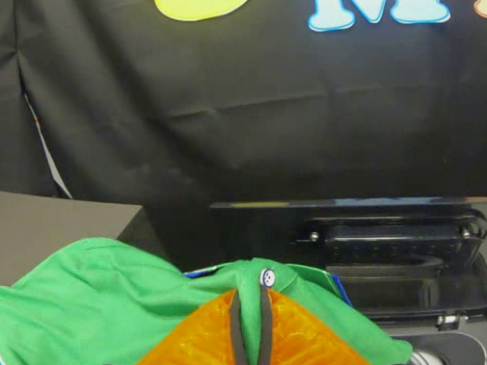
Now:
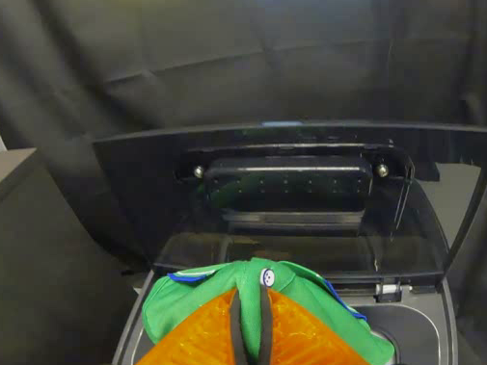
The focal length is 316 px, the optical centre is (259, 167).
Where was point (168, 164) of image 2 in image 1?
[291, 228]
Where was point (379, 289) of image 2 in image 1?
[441, 320]
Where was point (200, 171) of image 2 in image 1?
[315, 236]
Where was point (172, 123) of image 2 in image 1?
[234, 159]
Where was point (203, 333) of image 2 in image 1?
on the gripper
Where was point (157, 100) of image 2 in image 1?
[221, 136]
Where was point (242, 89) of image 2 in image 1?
[306, 128]
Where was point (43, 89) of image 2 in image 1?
[102, 118]
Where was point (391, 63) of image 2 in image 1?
[445, 104]
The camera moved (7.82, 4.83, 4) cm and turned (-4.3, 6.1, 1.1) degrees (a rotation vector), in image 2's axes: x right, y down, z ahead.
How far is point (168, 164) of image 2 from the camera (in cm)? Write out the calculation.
In image 1: (291, 228)
Lens distortion: too large to triangulate
Depth by eye ≈ 26.5 cm
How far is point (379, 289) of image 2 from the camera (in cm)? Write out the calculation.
In image 1: (441, 320)
Lens distortion: too large to triangulate
Depth by eye ≈ 33.4 cm
